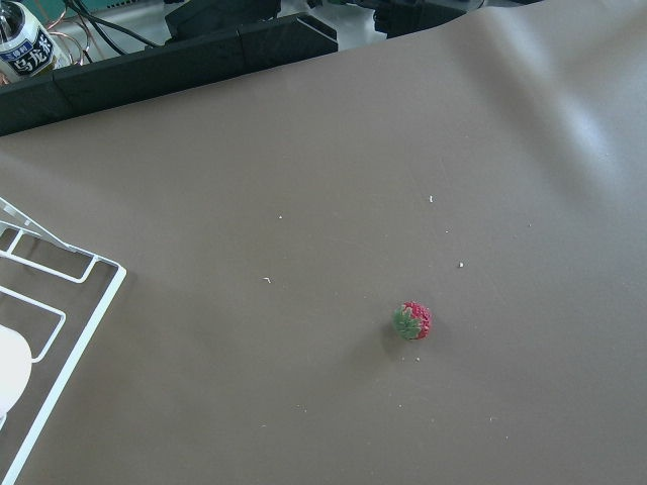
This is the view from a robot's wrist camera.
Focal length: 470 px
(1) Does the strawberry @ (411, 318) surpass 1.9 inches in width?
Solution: no
